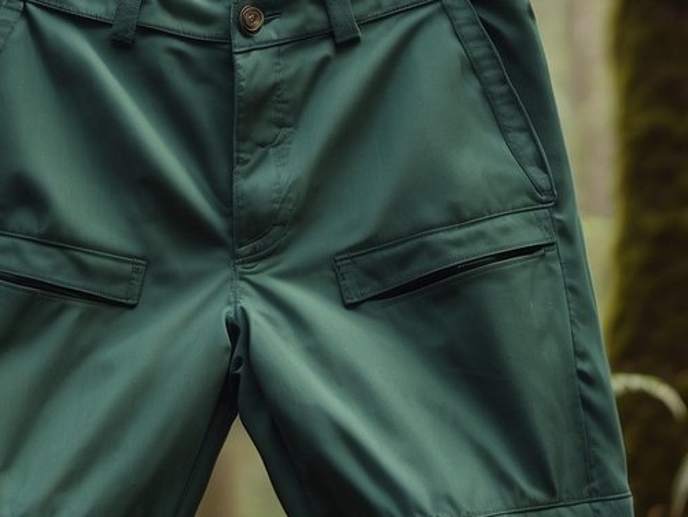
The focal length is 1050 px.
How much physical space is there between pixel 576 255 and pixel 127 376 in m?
0.86

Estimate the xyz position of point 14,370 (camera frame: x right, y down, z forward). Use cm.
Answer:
(-57, 19, 175)

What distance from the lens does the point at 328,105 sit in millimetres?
1959

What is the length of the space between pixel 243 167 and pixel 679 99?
217 centimetres

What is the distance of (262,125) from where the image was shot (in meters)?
1.93

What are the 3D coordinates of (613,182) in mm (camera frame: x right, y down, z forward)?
(953, -270, 3919)

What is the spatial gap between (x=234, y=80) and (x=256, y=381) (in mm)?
553

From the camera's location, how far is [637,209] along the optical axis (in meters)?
3.65

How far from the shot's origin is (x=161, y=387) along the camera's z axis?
1800mm

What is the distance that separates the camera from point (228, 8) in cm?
195

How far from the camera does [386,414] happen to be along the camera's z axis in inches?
74.4

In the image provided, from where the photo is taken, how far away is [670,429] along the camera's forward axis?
11.3ft

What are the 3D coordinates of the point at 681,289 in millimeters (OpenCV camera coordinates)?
(1072, 103, 3517)

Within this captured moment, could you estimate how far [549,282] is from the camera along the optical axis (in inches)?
78.2

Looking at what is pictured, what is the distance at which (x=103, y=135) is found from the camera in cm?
188

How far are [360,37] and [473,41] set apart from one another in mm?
212

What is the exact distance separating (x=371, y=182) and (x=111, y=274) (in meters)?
0.50

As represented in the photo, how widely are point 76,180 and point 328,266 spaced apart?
48 centimetres
